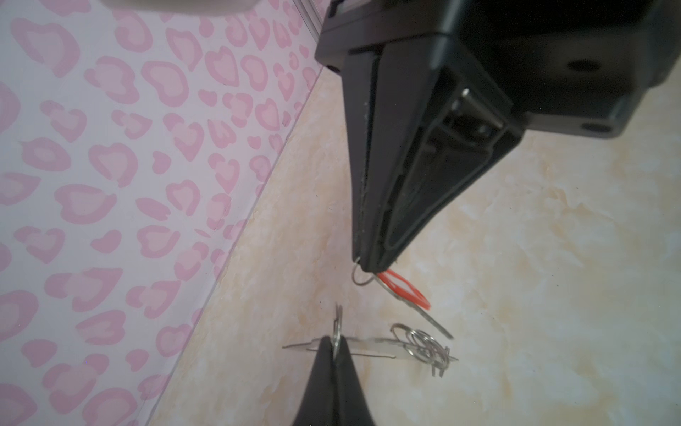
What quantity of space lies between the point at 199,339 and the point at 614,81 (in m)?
0.545

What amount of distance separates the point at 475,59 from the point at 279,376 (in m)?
0.368

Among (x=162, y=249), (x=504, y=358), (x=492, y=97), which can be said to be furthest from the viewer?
(x=162, y=249)

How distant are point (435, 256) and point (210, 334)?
1.313 feet

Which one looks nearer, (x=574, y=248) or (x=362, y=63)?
(x=362, y=63)

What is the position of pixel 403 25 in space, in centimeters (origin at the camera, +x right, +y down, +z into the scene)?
(2.0, -4.9, 6.7)

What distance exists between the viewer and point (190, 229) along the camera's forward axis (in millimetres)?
473

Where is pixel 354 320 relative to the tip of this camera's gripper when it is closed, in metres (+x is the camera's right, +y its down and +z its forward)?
(0.030, 0.075, 0.205)

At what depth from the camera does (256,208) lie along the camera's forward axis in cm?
53.1

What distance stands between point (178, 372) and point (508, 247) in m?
0.543

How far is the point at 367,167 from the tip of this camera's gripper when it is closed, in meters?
0.068

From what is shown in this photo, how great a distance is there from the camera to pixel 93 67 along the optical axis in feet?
1.165

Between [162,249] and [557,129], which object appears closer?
[557,129]

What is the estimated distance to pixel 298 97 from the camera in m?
0.661

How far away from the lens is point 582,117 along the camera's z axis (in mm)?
71

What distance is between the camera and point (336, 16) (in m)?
0.097

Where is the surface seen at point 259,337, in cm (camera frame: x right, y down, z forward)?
(-11.0, 17.9, 36.6)

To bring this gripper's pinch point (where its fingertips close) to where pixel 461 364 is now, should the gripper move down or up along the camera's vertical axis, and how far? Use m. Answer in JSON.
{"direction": "down", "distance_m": 0.084}

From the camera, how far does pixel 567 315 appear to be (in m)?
0.204

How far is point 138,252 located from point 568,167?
2.015 ft

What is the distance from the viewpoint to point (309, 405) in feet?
0.204

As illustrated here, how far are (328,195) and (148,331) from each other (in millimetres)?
395

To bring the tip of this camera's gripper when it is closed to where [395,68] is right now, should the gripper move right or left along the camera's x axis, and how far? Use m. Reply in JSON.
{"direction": "right", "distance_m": 0.020}

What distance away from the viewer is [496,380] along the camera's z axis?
8.20 inches

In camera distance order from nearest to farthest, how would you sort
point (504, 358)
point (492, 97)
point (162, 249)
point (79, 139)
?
point (492, 97) → point (504, 358) → point (79, 139) → point (162, 249)

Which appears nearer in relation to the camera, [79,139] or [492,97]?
[492,97]

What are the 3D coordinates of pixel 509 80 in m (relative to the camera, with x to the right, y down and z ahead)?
(0.058, -0.040, 0.077)
